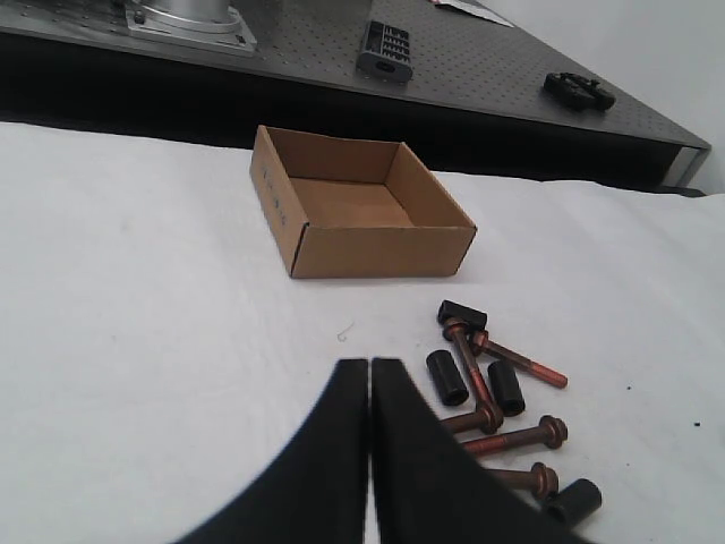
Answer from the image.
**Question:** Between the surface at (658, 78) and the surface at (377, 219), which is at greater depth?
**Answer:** The surface at (658, 78).

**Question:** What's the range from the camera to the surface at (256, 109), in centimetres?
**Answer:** 58.1 cm.

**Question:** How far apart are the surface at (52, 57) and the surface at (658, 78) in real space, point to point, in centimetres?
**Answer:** 90.1 cm.

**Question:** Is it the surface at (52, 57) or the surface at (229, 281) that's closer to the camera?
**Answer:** The surface at (229, 281).

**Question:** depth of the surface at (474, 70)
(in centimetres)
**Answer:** 81.7 cm.

